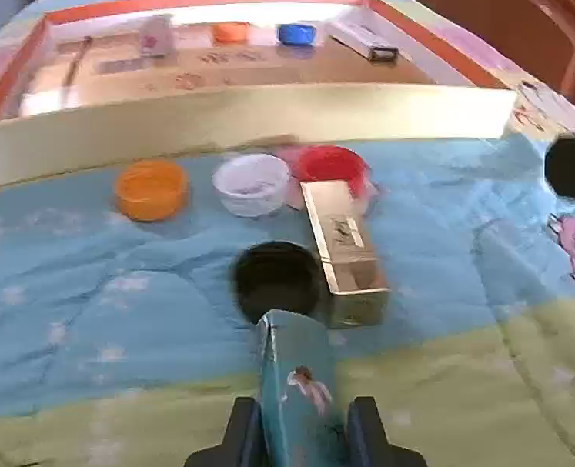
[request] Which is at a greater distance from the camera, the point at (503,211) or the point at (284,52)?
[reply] The point at (284,52).
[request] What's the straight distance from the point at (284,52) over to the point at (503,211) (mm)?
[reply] 200 mm.
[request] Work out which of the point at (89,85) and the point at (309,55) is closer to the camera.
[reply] The point at (89,85).
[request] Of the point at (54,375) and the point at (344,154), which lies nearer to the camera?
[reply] The point at (54,375).
